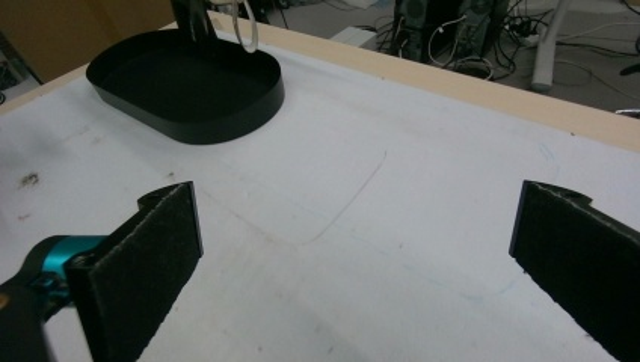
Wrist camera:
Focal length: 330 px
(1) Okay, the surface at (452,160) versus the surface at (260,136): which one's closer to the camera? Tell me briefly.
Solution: Going with the surface at (452,160).
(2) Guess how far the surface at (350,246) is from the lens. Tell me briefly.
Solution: Estimated at 24.5 cm.
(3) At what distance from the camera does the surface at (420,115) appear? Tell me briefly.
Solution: Estimated at 33.8 cm.
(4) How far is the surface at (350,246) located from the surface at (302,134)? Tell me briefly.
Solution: About 13.9 cm, straight-line.
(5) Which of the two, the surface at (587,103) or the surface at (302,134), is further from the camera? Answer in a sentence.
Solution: The surface at (587,103) is the more distant one.
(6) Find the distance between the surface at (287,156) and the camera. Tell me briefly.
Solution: Depth: 31.8 cm.
